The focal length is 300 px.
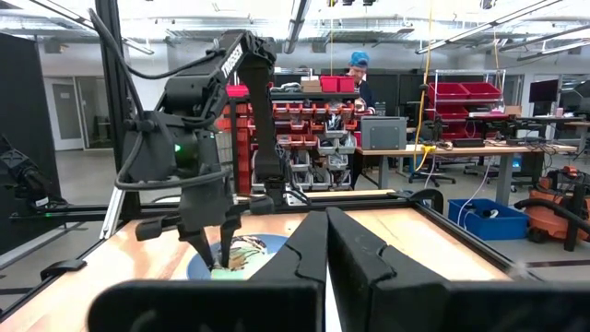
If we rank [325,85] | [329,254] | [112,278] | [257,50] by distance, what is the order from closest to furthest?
[329,254] → [112,278] → [257,50] → [325,85]

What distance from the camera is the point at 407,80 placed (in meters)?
4.02

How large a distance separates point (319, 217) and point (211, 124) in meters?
0.32

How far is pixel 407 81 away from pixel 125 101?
3.98 metres

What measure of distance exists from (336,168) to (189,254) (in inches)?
71.11

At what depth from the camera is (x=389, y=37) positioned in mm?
4751

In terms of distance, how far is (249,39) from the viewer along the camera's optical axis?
55.0 cm

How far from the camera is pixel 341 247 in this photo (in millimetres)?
80

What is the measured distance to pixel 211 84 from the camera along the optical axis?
0.39 m

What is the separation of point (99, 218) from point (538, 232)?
2.94m

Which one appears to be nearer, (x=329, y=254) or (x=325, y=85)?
(x=329, y=254)

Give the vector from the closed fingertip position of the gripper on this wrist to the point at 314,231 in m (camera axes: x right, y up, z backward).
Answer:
(-0.005, 0.001, 0.026)

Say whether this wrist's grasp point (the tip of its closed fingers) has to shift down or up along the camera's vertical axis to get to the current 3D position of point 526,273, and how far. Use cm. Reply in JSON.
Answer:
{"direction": "down", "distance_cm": 14.0}

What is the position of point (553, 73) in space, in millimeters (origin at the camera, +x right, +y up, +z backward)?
(4231, 1555, -4842)

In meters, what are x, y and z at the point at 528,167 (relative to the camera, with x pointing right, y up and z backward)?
(2.415, 0.008, -3.058)

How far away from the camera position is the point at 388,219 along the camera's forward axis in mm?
713

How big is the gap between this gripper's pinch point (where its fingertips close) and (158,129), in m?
0.27

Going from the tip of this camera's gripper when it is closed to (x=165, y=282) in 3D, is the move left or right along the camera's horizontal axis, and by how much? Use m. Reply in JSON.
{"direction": "left", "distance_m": 0.026}

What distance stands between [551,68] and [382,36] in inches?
112.19

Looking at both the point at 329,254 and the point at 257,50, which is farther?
the point at 257,50

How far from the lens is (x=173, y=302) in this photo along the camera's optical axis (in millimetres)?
36

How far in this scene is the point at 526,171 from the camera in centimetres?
307.1

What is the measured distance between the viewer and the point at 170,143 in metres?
0.32

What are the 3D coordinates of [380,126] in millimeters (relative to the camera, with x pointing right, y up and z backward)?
(633, 309, -2228)

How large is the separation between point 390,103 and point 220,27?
283.5 centimetres

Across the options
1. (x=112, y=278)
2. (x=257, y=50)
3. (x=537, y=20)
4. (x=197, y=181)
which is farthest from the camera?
(x=537, y=20)

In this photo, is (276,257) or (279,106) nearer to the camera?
(276,257)
